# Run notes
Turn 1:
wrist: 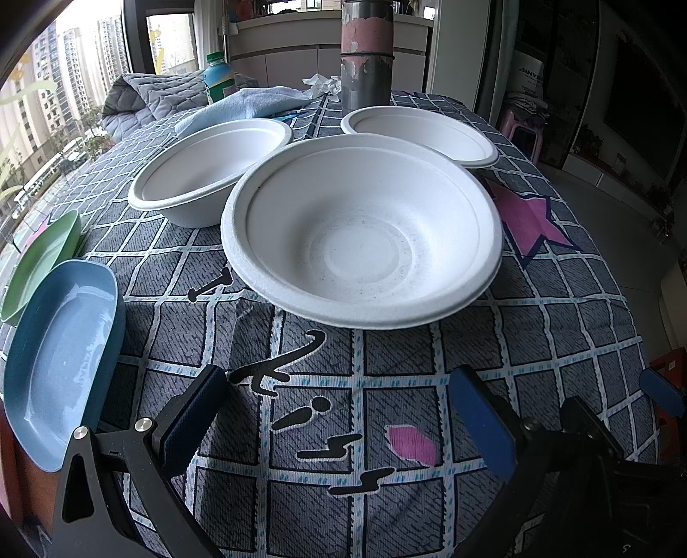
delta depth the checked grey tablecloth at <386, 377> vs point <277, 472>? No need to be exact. 1 in
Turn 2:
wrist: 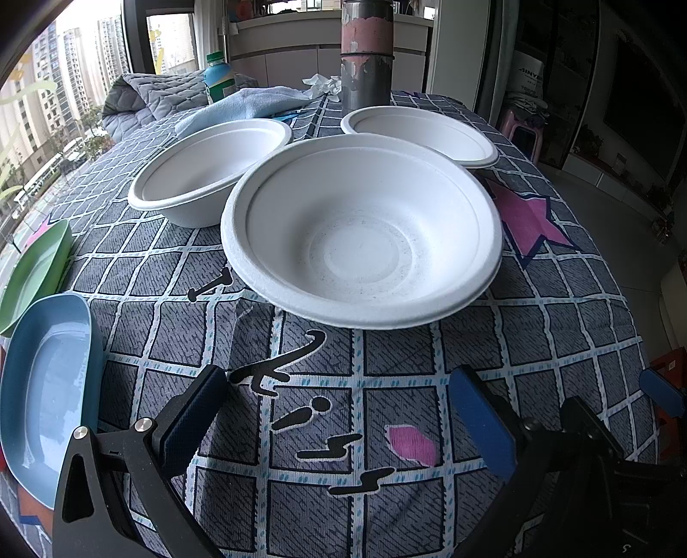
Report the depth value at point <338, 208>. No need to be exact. 6 in
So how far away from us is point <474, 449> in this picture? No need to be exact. 4 in
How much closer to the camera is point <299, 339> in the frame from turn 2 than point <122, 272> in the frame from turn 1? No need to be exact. 1 in
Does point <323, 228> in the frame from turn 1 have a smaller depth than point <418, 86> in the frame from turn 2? yep
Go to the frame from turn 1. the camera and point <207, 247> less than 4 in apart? nope
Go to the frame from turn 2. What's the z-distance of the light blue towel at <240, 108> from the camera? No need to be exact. 12 in
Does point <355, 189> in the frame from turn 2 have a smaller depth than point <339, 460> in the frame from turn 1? nope
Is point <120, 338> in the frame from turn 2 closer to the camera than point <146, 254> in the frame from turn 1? yep
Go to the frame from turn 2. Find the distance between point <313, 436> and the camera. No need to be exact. 4 in
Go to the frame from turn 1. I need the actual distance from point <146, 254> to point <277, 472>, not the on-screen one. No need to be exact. 7 in
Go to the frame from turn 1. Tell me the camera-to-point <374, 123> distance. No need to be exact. 9 in
